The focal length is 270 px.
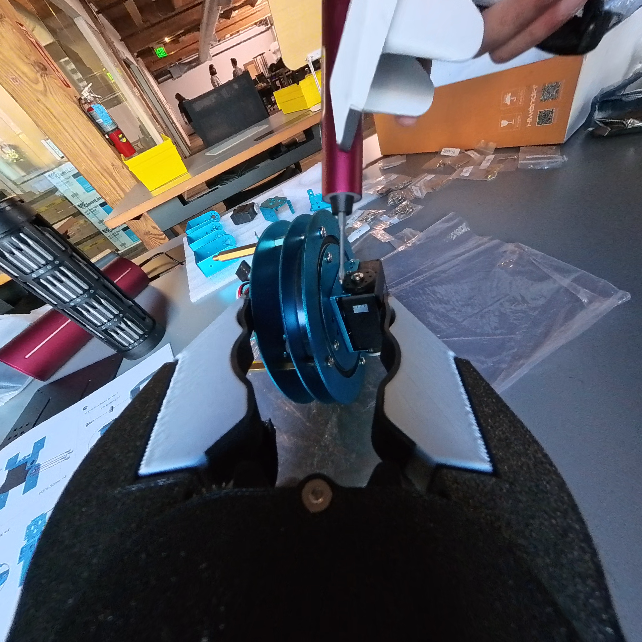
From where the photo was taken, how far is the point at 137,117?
4.555 meters

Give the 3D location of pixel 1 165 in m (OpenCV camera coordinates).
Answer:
(-3.402, -1.652, 2.865)

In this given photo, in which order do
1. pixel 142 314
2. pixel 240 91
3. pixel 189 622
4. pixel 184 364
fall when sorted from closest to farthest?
pixel 189 622
pixel 184 364
pixel 142 314
pixel 240 91

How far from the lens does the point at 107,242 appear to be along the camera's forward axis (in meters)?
3.564

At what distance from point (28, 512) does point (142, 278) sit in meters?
0.326

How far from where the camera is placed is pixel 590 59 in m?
0.284

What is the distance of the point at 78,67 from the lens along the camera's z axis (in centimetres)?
282.0

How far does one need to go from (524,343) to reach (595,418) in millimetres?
54

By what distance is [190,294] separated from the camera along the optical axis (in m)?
0.381

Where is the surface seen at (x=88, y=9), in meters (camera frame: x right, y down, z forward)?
(-3.873, -5.193, 4.486)

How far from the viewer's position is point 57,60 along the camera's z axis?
2.578 metres

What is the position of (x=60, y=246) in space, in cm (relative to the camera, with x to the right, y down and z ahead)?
(-24.8, -7.0, 25.6)

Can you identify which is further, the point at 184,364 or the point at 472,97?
the point at 472,97

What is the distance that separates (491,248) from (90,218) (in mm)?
4497

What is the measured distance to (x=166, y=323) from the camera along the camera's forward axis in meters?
0.360

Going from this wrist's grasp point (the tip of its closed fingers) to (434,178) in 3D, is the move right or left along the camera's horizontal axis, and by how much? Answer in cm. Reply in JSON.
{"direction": "right", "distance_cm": 16.0}

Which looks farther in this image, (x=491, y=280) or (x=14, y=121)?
(x=14, y=121)

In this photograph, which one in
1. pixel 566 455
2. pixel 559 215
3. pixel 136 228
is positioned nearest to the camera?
pixel 566 455

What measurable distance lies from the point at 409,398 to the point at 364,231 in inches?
11.74

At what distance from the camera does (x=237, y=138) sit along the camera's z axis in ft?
4.720

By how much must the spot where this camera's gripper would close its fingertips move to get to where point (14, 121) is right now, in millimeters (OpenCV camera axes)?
(-3114, -2007, 2582)

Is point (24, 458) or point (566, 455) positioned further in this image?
point (24, 458)

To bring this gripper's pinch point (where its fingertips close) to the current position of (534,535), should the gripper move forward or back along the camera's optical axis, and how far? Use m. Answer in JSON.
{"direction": "back", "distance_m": 0.103}

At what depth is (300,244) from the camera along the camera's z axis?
13.7cm

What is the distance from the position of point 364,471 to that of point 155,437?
13.0cm

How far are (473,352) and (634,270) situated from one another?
5.02 inches

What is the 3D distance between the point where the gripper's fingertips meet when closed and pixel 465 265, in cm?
16.5
